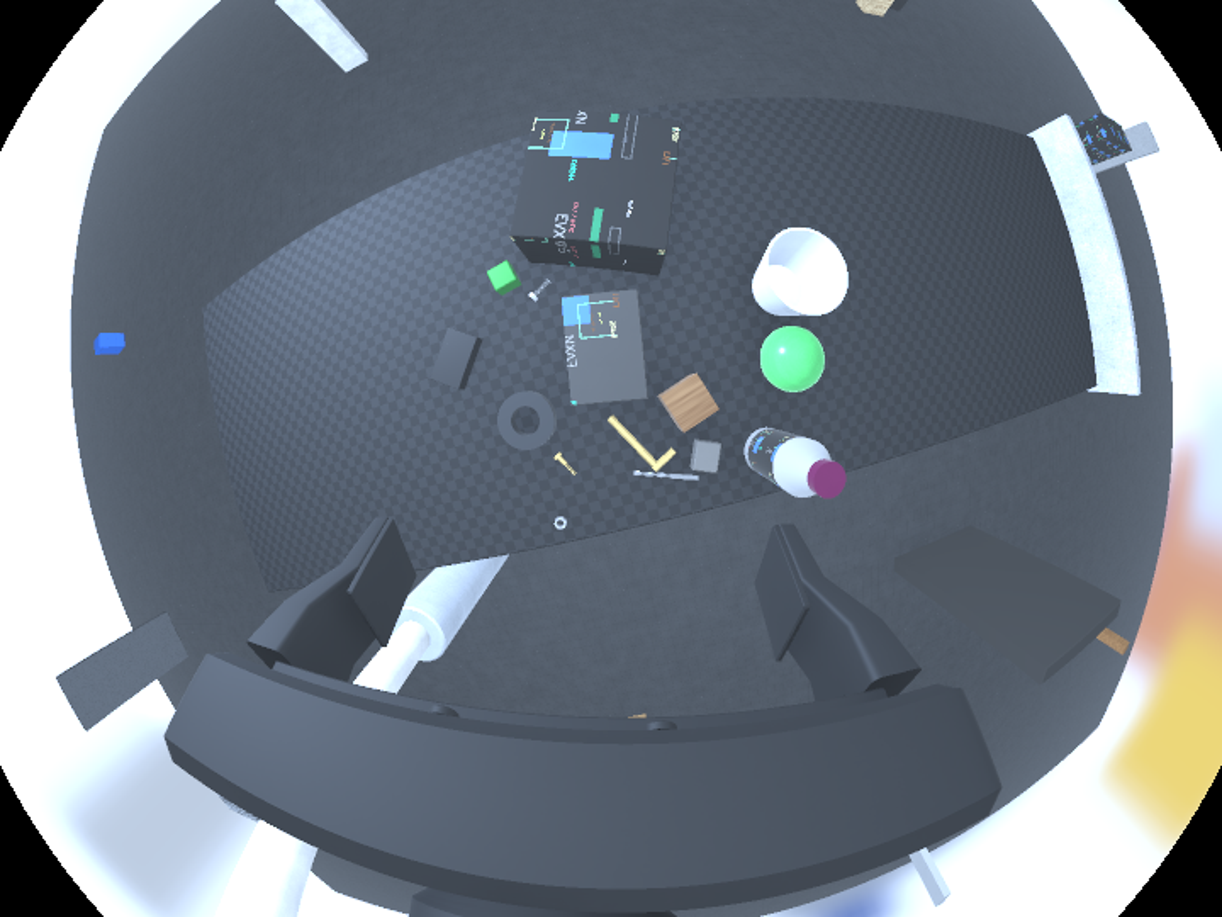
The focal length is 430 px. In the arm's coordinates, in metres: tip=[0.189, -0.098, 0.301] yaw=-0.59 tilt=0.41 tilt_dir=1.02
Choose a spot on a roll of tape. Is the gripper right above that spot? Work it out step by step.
Roll of tape: pixel (515, 432)
Where the gripper would land: (613, 429)
Error right in the picture ≈ -0.106 m
Error up in the picture ≈ -0.002 m
Picture right, in the arm's axes = (cos(yaw), sin(yaw)) = (cos(-0.59), sin(-0.59)) = (0.831, -0.556)
Picture up, in the arm's axes = (-sin(yaw), cos(yaw)) = (0.556, 0.831)
Move = error right × picture right + error up × picture up = -0.106 × (0.831, -0.556) + (-0.002) × (0.556, 0.831) = (-0.089, 0.057) m
Goal = tip + move = (0.189, -0.098) + (-0.089, 0.057) = (0.100, -0.041) m
Length of the move = √((-0.089)² + 0.057²) = 0.106 m
Lined up (within 0.02 m)? 0.106 ≥ 0.02, so no
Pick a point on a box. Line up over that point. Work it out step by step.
Box: pixel (605, 347)
Where the gripper would land: (613, 429)
Error right in the picture ≈ -0.005 m
Error up in the picture ≈ 0.080 m
Picture right, in the arm's axes = (cos(yaw), sin(yaw)) = (cos(-0.59), sin(-0.59)) = (0.831, -0.556)
Picture up, in the arm's axes = (-sin(yaw), cos(yaw)) = (0.556, 0.831)
Move = error right × picture right + error up × picture up = -0.005 × (0.831, -0.556) + 0.080 × (0.556, 0.831) = (0.040, 0.069) m
Goal = tip + move = (0.189, -0.098) + (0.040, 0.069) = (0.229, -0.029) m
Length of the move = √(0.040² + 0.069²) = 0.080 m
Lined up already (within 0.02 m)? 0.080 ≥ 0.02, so no
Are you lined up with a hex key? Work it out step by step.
Hex key: pixel (639, 447)
Where the gripper would land: (613, 429)
Error right in the picture ≈ 0.028 m
Error up in the picture ≈ -0.020 m
Picture right, in the arm's axes = (cos(yaw), sin(yaw)) = (cos(-0.59), sin(-0.59)) = (0.831, -0.556)
Picture up, in the arm's axes = (-sin(yaw), cos(yaw)) = (0.556, 0.831)
Move = error right × picture right + error up × picture up = 0.028 × (0.831, -0.556) + (-0.020) × (0.556, 0.831) = (0.012, -0.032) m
Goal = tip + move = (0.189, -0.098) + (0.012, -0.032) = (0.201, -0.130) m
Length of the move = √(0.012² + (-0.032)²) = 0.034 m
Lined up (within 0.02 m)? 0.034 ≥ 0.02, so no
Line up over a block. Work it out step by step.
Block: pixel (688, 403)
Where the gripper would land: (613, 429)
Error right in the picture ≈ 0.075 m
Error up in the picture ≈ 0.031 m
Picture right, in the arm's axes = (cos(yaw), sin(yaw)) = (cos(-0.59), sin(-0.59)) = (0.831, -0.556)
Picture up, in the arm's axes = (-sin(yaw), cos(yaw)) = (0.556, 0.831)
Move = error right × picture right + error up × picture up = 0.075 × (0.831, -0.556) + 0.031 × (0.556, 0.831) = (0.080, -0.016) m
Goal = tip + move = (0.189, -0.098) + (0.080, -0.016) = (0.269, -0.114) m
Length of the move = √(0.080² + (-0.016)²) = 0.082 m
Lined up already (within 0.02 m)? 0.082 ≥ 0.02, so no
